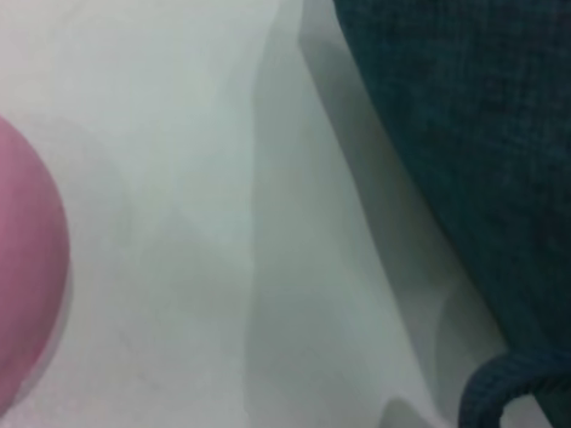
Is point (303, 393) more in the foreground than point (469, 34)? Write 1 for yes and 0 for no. 0
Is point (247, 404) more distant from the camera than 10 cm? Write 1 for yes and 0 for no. 1
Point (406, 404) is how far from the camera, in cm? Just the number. 23.8
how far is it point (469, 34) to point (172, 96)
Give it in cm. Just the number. 8.6
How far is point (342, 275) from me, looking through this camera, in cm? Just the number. 23.6
